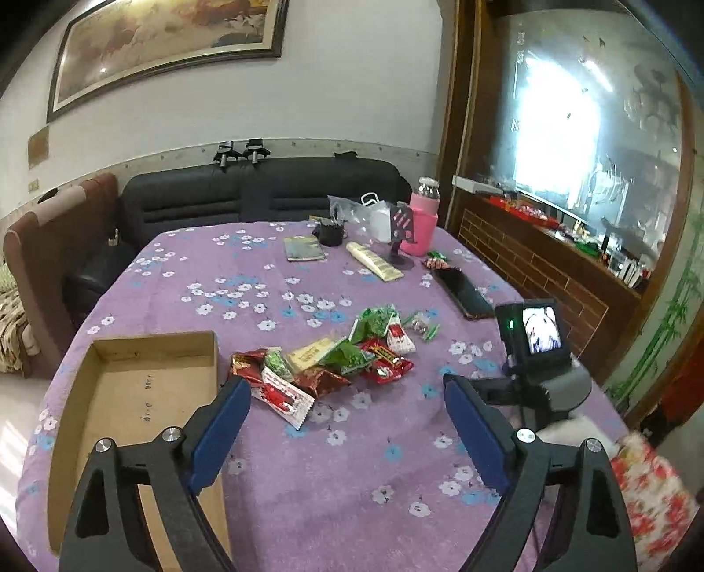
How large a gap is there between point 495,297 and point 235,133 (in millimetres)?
1665

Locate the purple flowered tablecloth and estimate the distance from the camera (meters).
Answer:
(352,462), 0.230 meters

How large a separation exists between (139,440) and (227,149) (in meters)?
1.582

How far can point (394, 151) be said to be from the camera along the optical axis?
166.3 cm

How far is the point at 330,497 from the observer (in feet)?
0.645

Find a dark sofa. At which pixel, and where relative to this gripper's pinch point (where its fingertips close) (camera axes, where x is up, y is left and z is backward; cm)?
[264,193], offset (64.2, 46.2, -123.4)

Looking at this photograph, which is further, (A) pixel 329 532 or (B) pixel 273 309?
(B) pixel 273 309

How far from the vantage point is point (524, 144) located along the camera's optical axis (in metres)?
1.101

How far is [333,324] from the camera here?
0.399 m

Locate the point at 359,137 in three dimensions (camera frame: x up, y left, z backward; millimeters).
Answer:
(1099, -77, -1557)

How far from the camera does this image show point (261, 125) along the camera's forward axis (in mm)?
1348

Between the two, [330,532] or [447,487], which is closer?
[330,532]

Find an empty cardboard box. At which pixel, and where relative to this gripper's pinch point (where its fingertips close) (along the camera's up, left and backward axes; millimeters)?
(132, 387), offset (-70, 268, -114)

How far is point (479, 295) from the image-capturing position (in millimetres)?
485

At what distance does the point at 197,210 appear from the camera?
1.285m

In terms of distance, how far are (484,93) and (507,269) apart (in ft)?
3.434

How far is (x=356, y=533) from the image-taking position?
0.552 feet

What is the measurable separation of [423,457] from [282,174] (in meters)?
1.514

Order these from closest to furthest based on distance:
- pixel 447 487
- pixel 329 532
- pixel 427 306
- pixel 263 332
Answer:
pixel 329 532 → pixel 447 487 → pixel 263 332 → pixel 427 306

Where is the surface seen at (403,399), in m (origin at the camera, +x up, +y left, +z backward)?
(-0.113, -0.066, -0.300)
